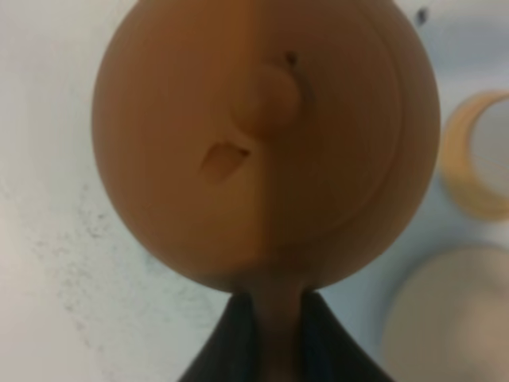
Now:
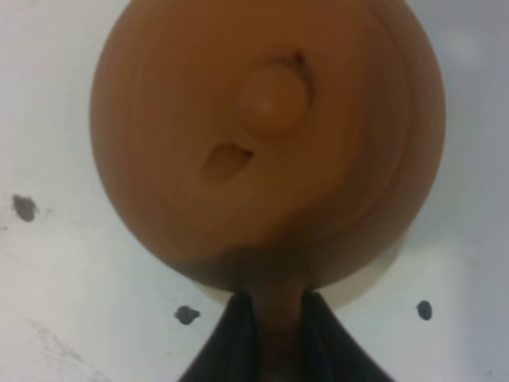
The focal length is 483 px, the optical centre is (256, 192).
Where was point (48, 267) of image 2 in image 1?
hidden
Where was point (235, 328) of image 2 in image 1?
on the gripper
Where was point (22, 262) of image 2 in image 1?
hidden
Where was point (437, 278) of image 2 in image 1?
out of view
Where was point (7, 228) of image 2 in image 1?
hidden
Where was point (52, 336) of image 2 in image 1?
out of view
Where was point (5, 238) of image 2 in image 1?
hidden
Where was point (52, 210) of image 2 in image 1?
hidden
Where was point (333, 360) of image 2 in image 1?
on the gripper
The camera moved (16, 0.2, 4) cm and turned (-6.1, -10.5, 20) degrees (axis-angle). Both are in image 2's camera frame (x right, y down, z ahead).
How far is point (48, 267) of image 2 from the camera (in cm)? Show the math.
In image 1: hidden, so can't triangulate
Depth ≈ 20.6 cm
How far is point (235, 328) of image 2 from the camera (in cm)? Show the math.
In image 1: it moves with the camera, so can't triangulate
Depth ≈ 9.8 cm
